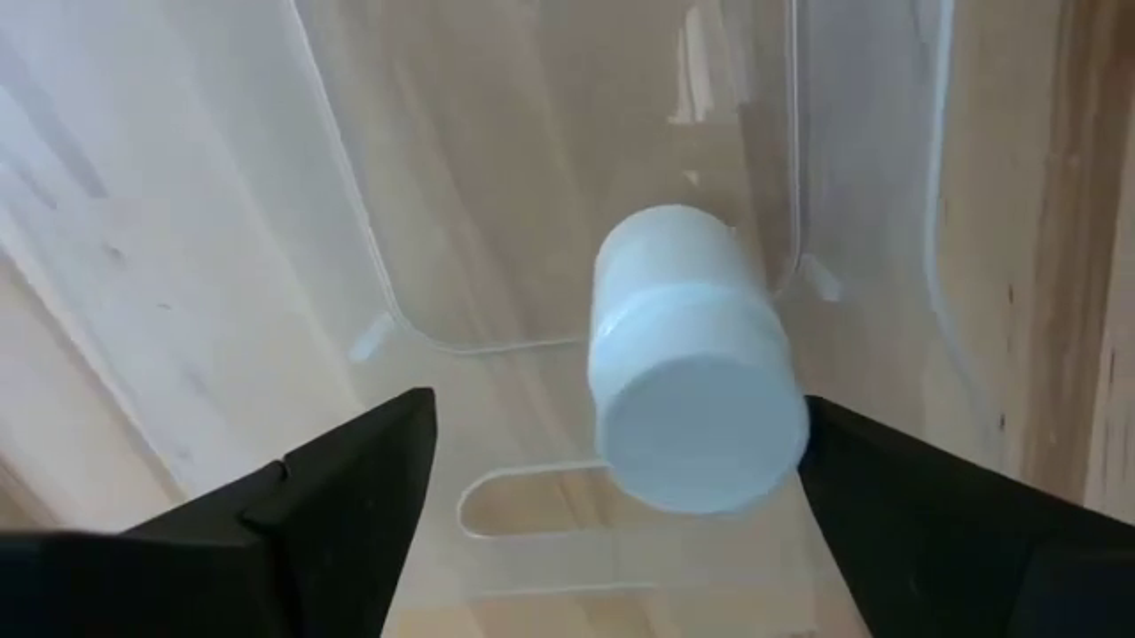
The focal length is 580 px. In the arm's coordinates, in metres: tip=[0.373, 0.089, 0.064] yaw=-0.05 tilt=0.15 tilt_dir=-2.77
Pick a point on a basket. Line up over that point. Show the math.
Basket: at (531, 211)
Going straight down, the gripper lands at: (624, 424)
Offset right in the image ≈ -0.030 m
Offset up in the image ≈ 0.027 m
Image right, in the arm's axes = (cos(yaw), sin(yaw)) = (cos(-0.05), sin(-0.05)) = (0.999, -0.050)
Image up, in the arm's axes = (-sin(yaw), cos(yaw)) = (0.050, 0.999)
Move = offset right × image right + offset up × image up = -0.030 × (0.999, -0.050) + 0.027 × (0.050, 0.999) = (-0.029, 0.028) m
New position = tip + move = (0.373, 0.089) + (-0.029, 0.028) = (0.344, 0.117) m
Distance to move = √((-0.029)² + 0.028²) = 0.040 m
Lined up before moving (within 0.02 m)? 0.040 ≥ 0.02, so no
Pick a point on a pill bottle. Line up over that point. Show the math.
Pill bottle: at (697, 362)
Going straight down, the gripper lands at: (624, 424)
Offset right in the image ≈ 0.011 m
Offset up in the image ≈ 0.019 m
Image right, in the arm's axes = (cos(yaw), sin(yaw)) = (cos(-0.05), sin(-0.05)) = (0.999, -0.050)
Image up, in the arm's axes = (-sin(yaw), cos(yaw)) = (0.050, 0.999)
Move = offset right × image right + offset up × image up = 0.011 × (0.999, -0.050) + 0.019 × (0.050, 0.999) = (0.012, 0.018) m
New position = tip + move = (0.373, 0.089) + (0.012, 0.018) = (0.385, 0.107) m
Distance to move = √(0.012² + 0.018²) = 0.022 m
Lined up before moving (within 0.02 m)? 0.022 ≥ 0.02, so no
